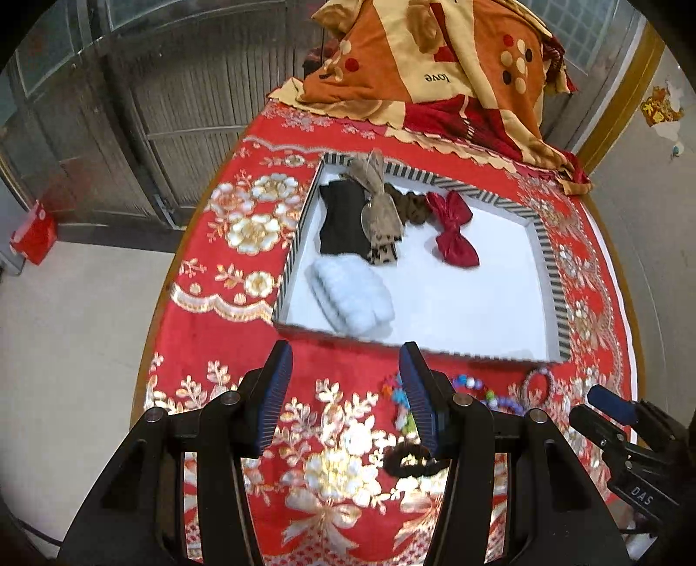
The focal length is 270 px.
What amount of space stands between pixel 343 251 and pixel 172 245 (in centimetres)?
128.3

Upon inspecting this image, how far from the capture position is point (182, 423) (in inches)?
2.66

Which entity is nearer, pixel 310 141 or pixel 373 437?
pixel 373 437

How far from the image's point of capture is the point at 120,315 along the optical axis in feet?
3.238

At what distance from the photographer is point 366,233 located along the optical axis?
10.35 inches

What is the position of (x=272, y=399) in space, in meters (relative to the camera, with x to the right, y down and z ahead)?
(-0.026, 0.041, 0.088)

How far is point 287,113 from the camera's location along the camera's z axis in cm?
41.5

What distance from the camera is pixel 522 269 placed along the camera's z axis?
0.310 metres

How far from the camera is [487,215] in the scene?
1.128 ft

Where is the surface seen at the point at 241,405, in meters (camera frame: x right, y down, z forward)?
(-0.033, 0.038, 0.075)

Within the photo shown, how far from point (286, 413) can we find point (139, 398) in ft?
0.496

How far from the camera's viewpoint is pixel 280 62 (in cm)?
53.6

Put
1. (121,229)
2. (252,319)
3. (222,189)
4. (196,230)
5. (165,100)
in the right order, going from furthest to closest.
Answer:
(121,229)
(165,100)
(222,189)
(196,230)
(252,319)

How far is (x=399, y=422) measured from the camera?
21.1 cm

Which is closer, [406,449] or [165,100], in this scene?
[406,449]

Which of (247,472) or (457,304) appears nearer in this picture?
(247,472)

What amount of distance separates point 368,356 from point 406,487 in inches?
5.31

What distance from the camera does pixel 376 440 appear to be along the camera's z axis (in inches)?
8.23

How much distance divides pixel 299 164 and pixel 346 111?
0.573ft

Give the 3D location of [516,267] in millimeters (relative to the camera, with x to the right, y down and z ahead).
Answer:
(234, -22, 310)

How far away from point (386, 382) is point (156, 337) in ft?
0.743

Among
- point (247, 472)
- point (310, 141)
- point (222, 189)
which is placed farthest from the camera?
point (310, 141)

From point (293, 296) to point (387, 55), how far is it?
1.632ft
